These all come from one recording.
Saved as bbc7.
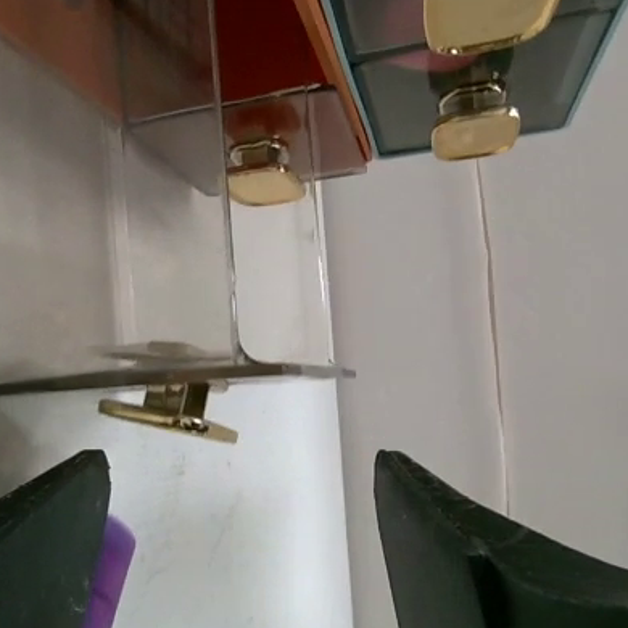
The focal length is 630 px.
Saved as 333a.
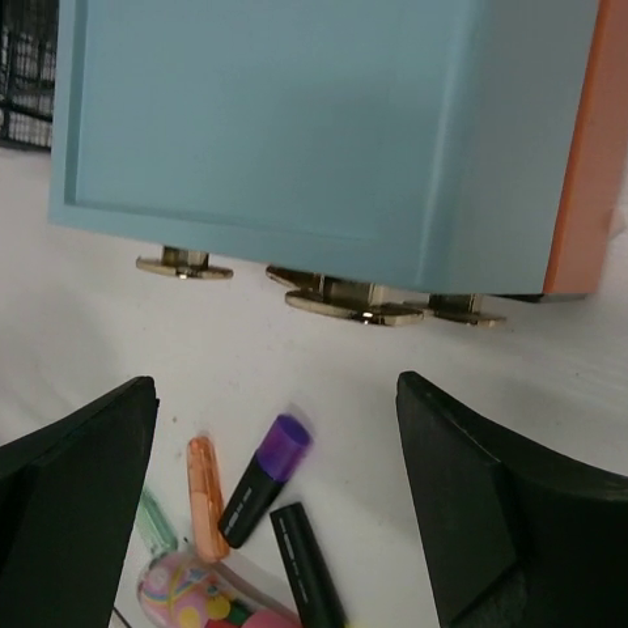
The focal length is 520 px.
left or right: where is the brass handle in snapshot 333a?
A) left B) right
A) left
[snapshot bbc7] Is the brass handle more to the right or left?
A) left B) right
B) right
